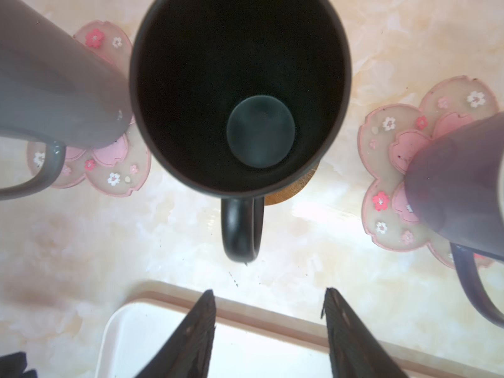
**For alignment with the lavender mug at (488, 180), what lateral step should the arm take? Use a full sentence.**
Relative to the jaws, the side-to-side position of the lavender mug at (488, 180) is 0.106 meters to the right.

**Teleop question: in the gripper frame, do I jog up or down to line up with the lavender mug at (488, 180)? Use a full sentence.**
In the gripper's own frame, pointing straight at the lavender mug at (488, 180) requires the gripper to move up.

